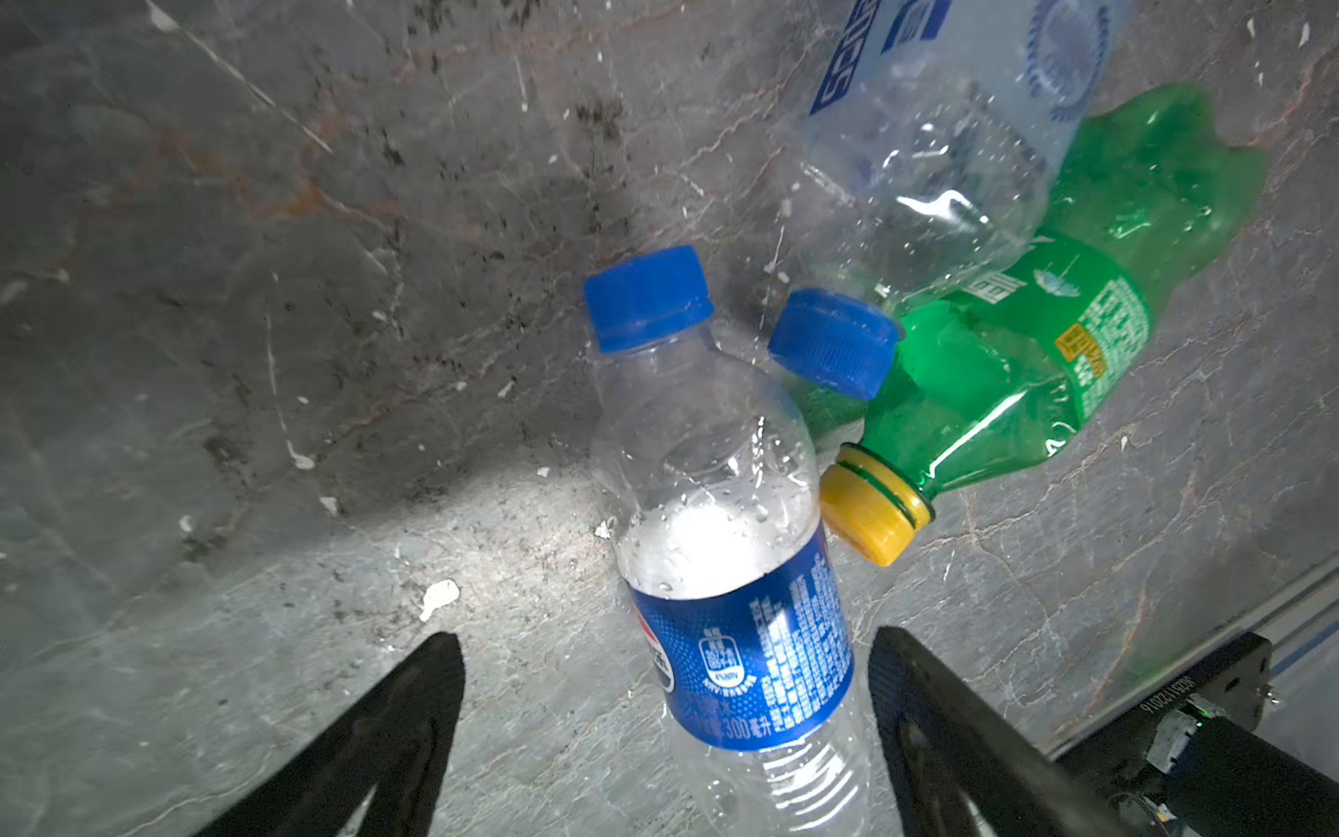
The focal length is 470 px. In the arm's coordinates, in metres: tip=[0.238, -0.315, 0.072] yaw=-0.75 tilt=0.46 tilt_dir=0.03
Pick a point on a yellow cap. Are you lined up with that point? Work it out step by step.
Yellow cap: at (872, 511)
Where the gripper would land: (636, 607)
Offset right in the image ≈ 0.068 m
Offset up in the image ≈ 0.015 m
Image right, in the arm's axes = (cos(yaw), sin(yaw)) = (cos(-0.75), sin(-0.75)) = (0.732, -0.682)
Image up, in the arm's axes = (-sin(yaw), cos(yaw)) = (0.682, 0.732)
Move = offset right * image right + offset up * image up = 0.068 * (0.732, -0.682) + 0.015 * (0.682, 0.732) = (0.060, -0.035) m
Goal = tip + move = (0.238, -0.315) + (0.060, -0.035) = (0.298, -0.350) m
Length of the move = sqrt(0.060^2 + (-0.035)^2) = 0.069 m
Lined up (within 0.02 m)? 0.069 >= 0.02, so no
